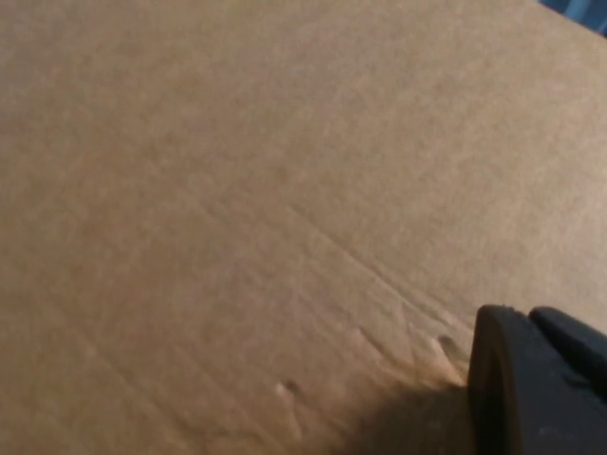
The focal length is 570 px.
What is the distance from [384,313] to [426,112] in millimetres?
98

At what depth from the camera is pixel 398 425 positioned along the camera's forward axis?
0.526 feet

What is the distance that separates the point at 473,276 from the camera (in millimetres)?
195

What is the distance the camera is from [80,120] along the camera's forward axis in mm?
208

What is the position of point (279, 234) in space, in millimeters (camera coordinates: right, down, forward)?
(-6, 0, 194)

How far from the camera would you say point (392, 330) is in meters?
0.18

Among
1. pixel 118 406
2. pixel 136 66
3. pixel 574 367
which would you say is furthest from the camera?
pixel 136 66

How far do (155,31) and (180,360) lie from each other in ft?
0.48

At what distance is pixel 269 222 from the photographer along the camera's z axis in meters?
0.20

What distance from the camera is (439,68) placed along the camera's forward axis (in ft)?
0.84

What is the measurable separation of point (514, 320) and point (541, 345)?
0.01m

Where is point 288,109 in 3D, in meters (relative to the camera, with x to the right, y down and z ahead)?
(-0.003, -0.050, 0.229)

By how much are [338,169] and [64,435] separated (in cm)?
12.6

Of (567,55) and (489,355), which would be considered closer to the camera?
(489,355)

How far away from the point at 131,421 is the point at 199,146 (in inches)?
4.01

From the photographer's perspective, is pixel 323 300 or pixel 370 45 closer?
pixel 323 300

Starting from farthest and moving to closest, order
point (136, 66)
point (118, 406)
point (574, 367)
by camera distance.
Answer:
point (136, 66), point (118, 406), point (574, 367)

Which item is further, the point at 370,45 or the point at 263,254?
the point at 370,45

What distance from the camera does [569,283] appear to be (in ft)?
0.65

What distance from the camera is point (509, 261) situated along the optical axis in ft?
0.66

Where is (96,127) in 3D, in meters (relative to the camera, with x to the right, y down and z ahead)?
(-0.072, -0.039, 0.208)

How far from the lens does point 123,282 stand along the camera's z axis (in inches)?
6.81

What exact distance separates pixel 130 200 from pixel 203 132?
0.04m
